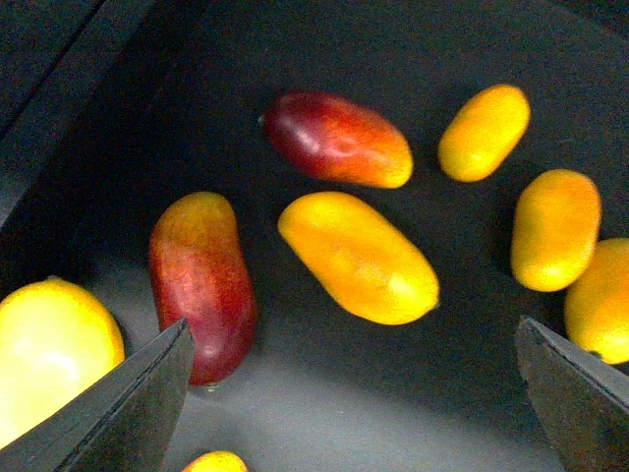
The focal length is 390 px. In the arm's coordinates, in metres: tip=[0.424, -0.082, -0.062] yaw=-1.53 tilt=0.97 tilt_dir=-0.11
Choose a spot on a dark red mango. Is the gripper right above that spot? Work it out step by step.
Dark red mango: pixel (201, 285)
Where the gripper would land: (267, 384)
Offset right in the picture ~ -0.046 m
Offset up in the picture ~ 0.047 m
Picture right, in the arm's axes = (cos(yaw), sin(yaw)) = (cos(-1.53), sin(-1.53)) = (0.041, -0.999)
Picture up, in the arm's axes = (-sin(yaw), cos(yaw)) = (0.999, 0.041)
Move = offset right * picture right + offset up * picture up = -0.046 * (0.041, -0.999) + 0.047 * (0.999, 0.041) = (0.045, 0.048) m
Target = tip + move = (0.424, -0.082) + (0.045, 0.048) = (0.469, -0.034) m
Length of the move = sqrt(0.045**2 + 0.048**2) = 0.066 m
Lined up (within 0.02 m)? 0.066 >= 0.02, so no
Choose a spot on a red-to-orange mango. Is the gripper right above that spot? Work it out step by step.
Red-to-orange mango: pixel (340, 137)
Where the gripper would land: (267, 384)
Offset right in the picture ~ 0.035 m
Offset up in the picture ~ 0.159 m
Picture right, in the arm's axes = (cos(yaw), sin(yaw)) = (cos(-1.53), sin(-1.53)) = (0.041, -0.999)
Picture up, in the arm's axes = (-sin(yaw), cos(yaw)) = (0.999, 0.041)
Move = offset right * picture right + offset up * picture up = 0.035 * (0.041, -0.999) + 0.159 * (0.999, 0.041) = (0.160, -0.028) m
Target = tip + move = (0.424, -0.082) + (0.160, -0.028) = (0.584, -0.110) m
Length of the move = sqrt(0.160**2 + (-0.028)**2) = 0.162 m
Lined up (within 0.02 m)? 0.162 >= 0.02, so no
